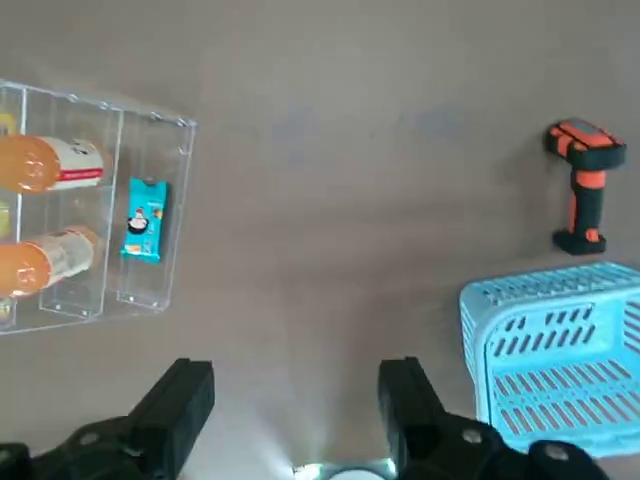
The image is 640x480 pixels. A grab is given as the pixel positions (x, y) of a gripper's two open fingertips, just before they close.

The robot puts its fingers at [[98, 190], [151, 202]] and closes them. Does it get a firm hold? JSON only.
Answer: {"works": false, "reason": "finger_hits_object"}

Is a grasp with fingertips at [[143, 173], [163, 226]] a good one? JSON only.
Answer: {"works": false, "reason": "finger_hits_object"}

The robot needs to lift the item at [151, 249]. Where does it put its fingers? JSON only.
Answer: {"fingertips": [[127, 201], [177, 213]]}

